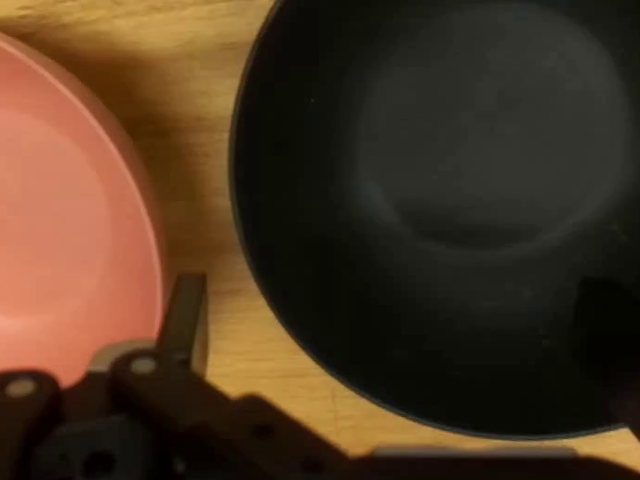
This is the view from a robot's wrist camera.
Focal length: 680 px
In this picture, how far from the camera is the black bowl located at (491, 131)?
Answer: 25.1 centimeters.
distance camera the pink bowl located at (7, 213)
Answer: 27.5 centimeters.
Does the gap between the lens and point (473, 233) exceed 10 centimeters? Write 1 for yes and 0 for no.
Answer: 1
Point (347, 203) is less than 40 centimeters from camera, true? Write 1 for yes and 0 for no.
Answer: 1
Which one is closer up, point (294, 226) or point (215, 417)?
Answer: Point (215, 417).
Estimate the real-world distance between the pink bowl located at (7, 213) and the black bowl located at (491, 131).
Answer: 19.5 centimeters.
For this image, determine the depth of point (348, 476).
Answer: 8.3 centimeters.
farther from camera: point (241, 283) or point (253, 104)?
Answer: Point (241, 283).
